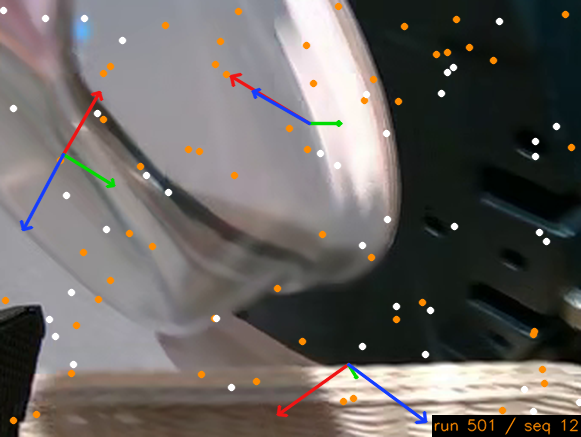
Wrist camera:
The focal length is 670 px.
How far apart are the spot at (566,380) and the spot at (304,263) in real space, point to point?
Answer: 4.3 inches
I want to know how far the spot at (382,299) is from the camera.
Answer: 12.2 inches
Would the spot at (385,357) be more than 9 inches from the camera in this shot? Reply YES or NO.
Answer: YES
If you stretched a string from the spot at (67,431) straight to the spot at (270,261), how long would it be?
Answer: 4.3 inches
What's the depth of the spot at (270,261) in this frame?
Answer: 10.5 inches
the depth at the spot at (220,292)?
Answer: 10.7 inches
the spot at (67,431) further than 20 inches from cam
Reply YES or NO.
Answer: NO
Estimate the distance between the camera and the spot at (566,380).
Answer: 10.0 inches
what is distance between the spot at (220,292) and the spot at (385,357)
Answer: 4.4 inches
